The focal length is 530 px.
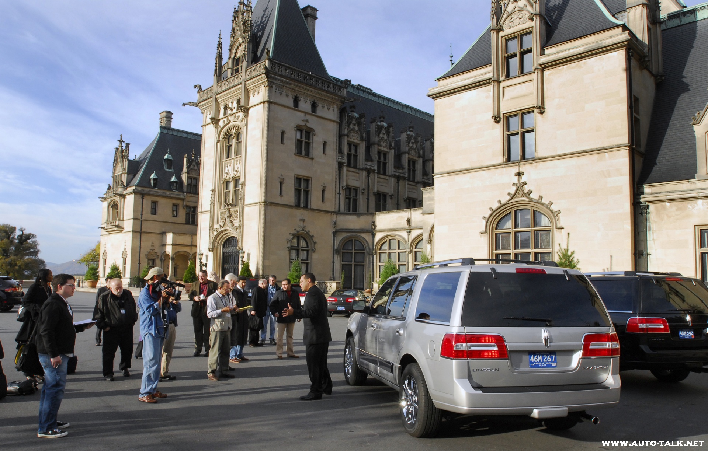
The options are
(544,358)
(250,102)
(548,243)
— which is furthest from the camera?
(250,102)

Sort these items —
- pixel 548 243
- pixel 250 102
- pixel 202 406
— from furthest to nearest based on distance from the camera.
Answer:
pixel 250 102
pixel 548 243
pixel 202 406

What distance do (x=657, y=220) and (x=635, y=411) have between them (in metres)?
13.4

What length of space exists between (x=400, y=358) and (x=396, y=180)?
37926 mm

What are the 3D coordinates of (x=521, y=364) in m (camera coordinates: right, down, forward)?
(1.73, 1.43, 5.46)

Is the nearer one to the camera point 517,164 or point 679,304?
point 679,304

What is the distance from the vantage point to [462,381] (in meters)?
5.35

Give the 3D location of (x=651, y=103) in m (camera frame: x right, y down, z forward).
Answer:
(12.43, -5.09, 22.11)

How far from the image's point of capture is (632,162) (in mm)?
19359

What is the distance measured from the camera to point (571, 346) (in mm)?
5602

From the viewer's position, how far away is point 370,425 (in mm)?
6547

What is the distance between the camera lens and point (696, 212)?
58.4ft

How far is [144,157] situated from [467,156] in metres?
43.9

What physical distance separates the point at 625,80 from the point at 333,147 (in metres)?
22.8

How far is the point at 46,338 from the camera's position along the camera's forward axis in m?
5.89

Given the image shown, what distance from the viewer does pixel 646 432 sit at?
6.36 metres

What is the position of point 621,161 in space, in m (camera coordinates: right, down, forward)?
(9.70, -2.33, 19.17)

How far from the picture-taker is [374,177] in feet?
138

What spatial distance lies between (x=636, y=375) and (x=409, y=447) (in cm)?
695

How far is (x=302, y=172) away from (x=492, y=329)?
32270 millimetres

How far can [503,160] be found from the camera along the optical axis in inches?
874

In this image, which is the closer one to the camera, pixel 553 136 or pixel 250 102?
pixel 553 136

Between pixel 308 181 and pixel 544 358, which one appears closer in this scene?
pixel 544 358
